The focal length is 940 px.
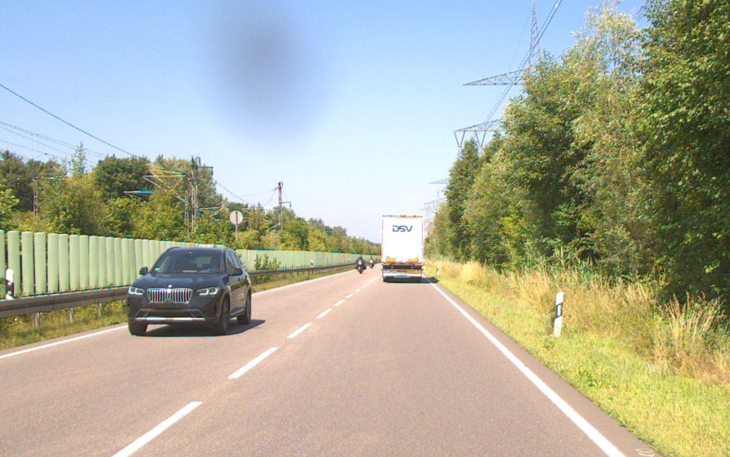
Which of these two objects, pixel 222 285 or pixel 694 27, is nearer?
pixel 694 27

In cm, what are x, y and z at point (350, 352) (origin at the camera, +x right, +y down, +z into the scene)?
(-23, 191, 1527)

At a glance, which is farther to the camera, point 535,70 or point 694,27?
point 535,70

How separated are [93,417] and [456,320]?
14592 mm

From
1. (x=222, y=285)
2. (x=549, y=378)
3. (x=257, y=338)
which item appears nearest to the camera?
(x=549, y=378)

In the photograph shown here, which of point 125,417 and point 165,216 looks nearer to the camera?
point 125,417

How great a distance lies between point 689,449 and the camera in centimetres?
701

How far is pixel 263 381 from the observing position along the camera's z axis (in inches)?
460

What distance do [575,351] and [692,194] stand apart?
765 centimetres

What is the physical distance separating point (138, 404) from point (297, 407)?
1651 mm

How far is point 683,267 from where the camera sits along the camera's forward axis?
21073mm

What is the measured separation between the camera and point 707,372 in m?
12.2

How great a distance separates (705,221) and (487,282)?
82.5 ft

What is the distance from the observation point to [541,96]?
115 feet

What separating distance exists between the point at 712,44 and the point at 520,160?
2135 centimetres

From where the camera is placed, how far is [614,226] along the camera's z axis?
92.9ft

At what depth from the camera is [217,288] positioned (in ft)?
63.3

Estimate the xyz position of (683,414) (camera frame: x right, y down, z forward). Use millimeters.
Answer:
(2836, 1576, 8169)

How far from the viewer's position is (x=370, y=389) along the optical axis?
35.8ft

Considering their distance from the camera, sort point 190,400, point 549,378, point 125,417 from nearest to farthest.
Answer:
1. point 125,417
2. point 190,400
3. point 549,378

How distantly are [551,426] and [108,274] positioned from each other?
692 inches

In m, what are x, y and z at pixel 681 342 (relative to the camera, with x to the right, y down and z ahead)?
(4.67, 1.60, 13.57)

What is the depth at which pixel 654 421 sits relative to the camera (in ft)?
27.1
